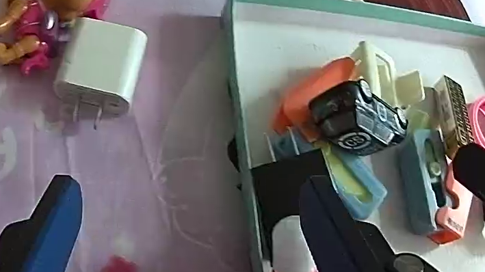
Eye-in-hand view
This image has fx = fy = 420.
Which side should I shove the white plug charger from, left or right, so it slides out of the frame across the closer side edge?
right
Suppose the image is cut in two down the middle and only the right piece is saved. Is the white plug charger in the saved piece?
no
